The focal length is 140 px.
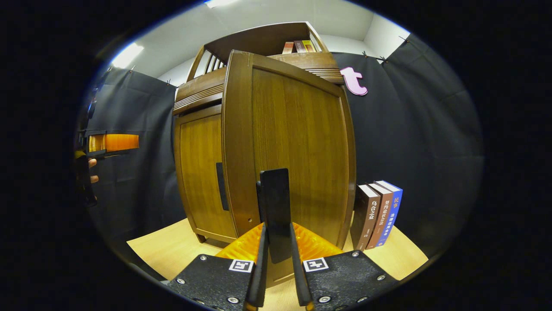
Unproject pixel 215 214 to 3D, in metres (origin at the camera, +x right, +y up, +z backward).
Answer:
(-0.214, -0.222, -0.411)

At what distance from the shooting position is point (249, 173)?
16.4cm

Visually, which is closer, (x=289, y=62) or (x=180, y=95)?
(x=289, y=62)

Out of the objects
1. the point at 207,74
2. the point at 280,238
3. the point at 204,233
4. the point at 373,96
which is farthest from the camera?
the point at 373,96

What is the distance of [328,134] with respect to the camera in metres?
0.27

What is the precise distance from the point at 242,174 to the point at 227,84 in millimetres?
129

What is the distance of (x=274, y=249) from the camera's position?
12.7 centimetres

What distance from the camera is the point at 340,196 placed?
30.2 centimetres

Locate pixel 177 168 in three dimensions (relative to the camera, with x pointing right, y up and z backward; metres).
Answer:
(-0.380, -0.041, -0.426)

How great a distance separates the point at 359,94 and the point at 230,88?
0.94m

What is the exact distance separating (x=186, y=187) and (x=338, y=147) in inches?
20.52

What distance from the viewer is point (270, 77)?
179 mm

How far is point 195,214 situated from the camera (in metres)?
0.44

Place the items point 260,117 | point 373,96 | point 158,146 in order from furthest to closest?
point 158,146 → point 373,96 → point 260,117

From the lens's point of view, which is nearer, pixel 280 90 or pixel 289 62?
pixel 280 90

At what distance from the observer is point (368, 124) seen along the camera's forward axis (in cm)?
72.7

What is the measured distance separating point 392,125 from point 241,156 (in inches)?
39.78

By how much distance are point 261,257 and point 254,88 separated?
0.694 ft

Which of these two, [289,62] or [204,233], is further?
[204,233]

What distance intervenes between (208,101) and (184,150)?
0.696 feet

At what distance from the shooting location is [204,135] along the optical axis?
0.39 metres

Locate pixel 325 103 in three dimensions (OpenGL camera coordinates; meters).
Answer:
(0.103, 0.133, -0.261)

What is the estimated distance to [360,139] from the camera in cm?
74.5
